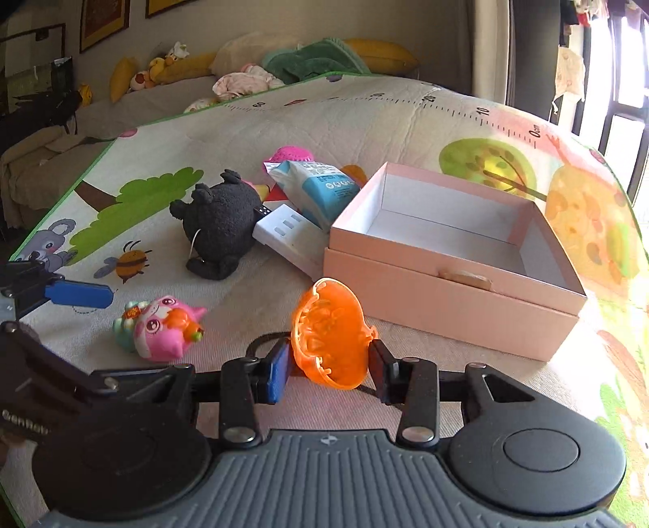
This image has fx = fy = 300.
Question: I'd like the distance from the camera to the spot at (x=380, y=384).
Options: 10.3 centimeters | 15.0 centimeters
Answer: 10.3 centimeters

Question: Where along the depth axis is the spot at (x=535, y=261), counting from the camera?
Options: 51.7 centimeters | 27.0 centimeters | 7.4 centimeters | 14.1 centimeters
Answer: 27.0 centimeters

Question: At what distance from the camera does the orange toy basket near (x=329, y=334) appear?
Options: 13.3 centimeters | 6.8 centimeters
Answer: 13.3 centimeters

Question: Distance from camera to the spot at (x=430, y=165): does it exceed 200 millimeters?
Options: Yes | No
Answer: Yes

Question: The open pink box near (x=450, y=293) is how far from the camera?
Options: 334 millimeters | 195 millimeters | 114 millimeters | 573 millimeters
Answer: 195 millimeters

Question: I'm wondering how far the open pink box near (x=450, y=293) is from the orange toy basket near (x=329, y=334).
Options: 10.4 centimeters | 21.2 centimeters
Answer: 10.4 centimeters

